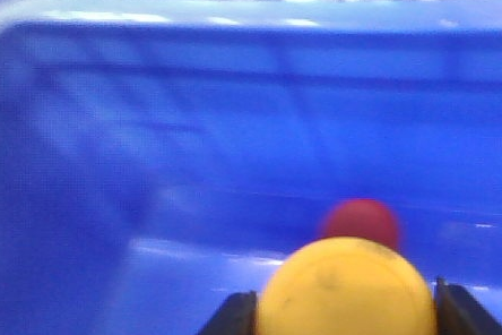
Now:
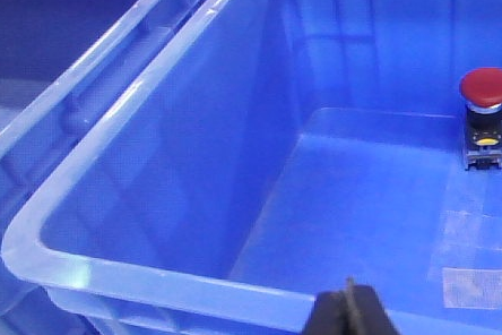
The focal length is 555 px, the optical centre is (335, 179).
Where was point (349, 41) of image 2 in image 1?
[167, 129]
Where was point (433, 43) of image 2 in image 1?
[289, 136]
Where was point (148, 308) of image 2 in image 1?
out of view
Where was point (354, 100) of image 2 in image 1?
[207, 180]
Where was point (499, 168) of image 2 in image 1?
hidden
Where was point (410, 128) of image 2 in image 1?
[287, 222]
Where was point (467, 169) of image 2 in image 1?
hidden
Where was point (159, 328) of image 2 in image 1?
out of view
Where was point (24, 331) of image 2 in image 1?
out of view
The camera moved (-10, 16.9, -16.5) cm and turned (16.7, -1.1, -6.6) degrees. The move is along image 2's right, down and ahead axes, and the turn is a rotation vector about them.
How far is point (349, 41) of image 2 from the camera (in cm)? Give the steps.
Match in image 1: (167, 129)
Lens distortion: small
Without the rotation = (167, 129) rotated by (-16.7, 1.1, 6.6) degrees = (174, 273)
Shift in y = 273 - 41 = 232 px
Pixels from centre = 273 - 179 = 94 px
Depth = (focal length × move down - pixels from centre × move ahead) / shift = (555 × 16.9 - 94 × (-16.5)) / 232 = (9379.5 - (-1551)) / 232 = 10930.5 / 232 = 47.1 cm
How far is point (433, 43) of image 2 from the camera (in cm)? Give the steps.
Match in image 1: (289, 136)
Lens distortion: small
Without the rotation = (289, 136) rotated by (-16.7, 1.1, 6.6) degrees = (295, 295)
Shift in y = 295 - 43 = 252 px
Pixels from centre = 295 - 179 = 116 px
Depth = (focal length × move down - pixels from centre × move ahead) / shift = (555 × 16.9 - 116 × (-16.5)) / 252 = (9379.5 - (-1914)) / 252 = 11293.5 / 252 = 44.8 cm
